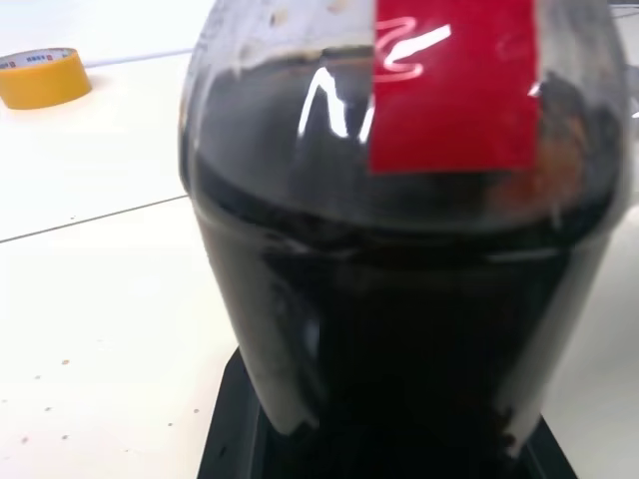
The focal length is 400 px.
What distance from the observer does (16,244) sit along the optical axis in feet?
0.716

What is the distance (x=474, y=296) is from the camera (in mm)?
104

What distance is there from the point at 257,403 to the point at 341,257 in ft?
0.162

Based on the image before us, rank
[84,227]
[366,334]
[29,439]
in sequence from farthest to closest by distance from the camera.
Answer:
[84,227], [29,439], [366,334]

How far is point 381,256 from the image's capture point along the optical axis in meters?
0.103

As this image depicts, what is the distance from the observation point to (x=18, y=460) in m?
0.126

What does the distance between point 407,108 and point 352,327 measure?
0.068m

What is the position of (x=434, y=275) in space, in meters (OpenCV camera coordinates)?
(0.029, 0.008, 0.101)

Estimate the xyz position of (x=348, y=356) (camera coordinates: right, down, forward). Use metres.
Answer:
(0.007, 0.027, 0.093)

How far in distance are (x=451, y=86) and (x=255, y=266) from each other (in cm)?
8.6

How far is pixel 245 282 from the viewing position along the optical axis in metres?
0.108

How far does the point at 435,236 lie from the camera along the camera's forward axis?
107 mm

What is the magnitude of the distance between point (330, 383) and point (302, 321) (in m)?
0.017

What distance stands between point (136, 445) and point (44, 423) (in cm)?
3.6

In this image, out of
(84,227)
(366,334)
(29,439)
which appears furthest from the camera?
(84,227)

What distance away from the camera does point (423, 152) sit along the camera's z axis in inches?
4.44

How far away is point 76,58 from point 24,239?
27.7 centimetres

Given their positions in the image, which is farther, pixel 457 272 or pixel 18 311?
pixel 18 311

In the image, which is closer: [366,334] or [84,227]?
[366,334]

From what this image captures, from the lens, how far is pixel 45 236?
0.731 ft

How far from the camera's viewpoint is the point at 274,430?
0.192 ft

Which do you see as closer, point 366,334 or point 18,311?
point 366,334

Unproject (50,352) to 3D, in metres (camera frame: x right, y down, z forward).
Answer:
(-0.111, 0.045, 0.161)
